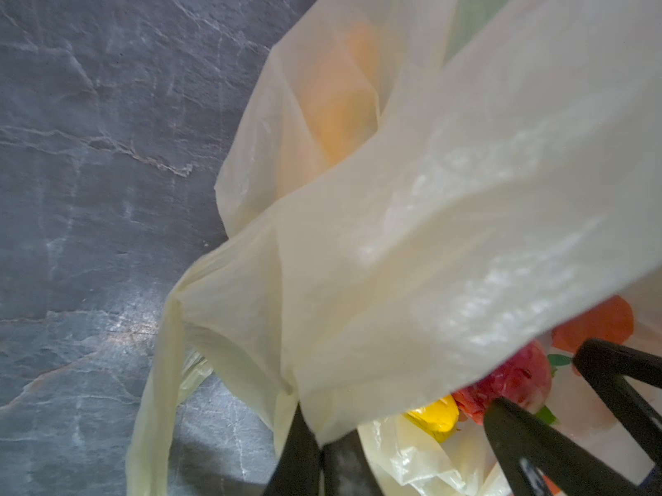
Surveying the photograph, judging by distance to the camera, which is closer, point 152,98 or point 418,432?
point 152,98

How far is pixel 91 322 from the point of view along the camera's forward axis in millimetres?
105

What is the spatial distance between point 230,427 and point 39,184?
117mm

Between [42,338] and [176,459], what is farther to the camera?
[176,459]

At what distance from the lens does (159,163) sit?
0.106m

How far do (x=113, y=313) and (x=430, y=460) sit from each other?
0.466 feet

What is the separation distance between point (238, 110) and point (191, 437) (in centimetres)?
13.3

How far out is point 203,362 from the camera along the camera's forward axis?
0.397 feet

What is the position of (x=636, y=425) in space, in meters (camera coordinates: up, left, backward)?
(-0.065, -0.119, -0.115)

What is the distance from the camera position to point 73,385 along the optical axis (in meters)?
0.105

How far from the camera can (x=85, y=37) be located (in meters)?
0.094

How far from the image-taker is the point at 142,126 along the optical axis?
0.103 metres

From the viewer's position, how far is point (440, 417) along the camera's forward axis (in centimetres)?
12.8

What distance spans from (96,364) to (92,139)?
80 mm

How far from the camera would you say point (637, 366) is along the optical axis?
0.110m

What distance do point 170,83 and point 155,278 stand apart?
72mm

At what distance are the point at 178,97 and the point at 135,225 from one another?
0.163 ft

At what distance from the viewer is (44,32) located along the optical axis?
0.090 metres

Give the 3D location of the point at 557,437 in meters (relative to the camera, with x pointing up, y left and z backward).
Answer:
(-0.045, -0.057, -0.074)

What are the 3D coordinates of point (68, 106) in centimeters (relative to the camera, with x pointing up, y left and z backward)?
(4.7, 9.4, -9.5)
